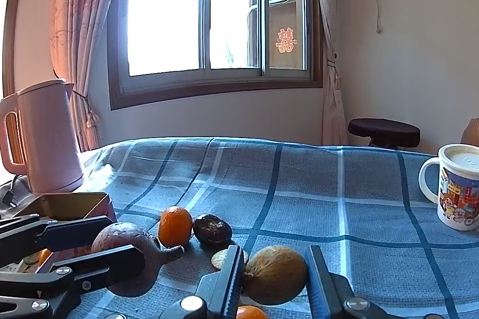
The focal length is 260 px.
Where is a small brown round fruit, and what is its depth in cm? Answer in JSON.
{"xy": [276, 271], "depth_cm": 10.0}
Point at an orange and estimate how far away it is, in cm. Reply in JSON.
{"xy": [177, 221], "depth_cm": 26.1}
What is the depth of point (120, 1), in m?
0.90
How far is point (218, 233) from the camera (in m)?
0.27
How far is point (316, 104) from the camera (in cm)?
231.0
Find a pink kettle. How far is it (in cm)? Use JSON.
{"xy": [53, 165], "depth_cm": 38.3}
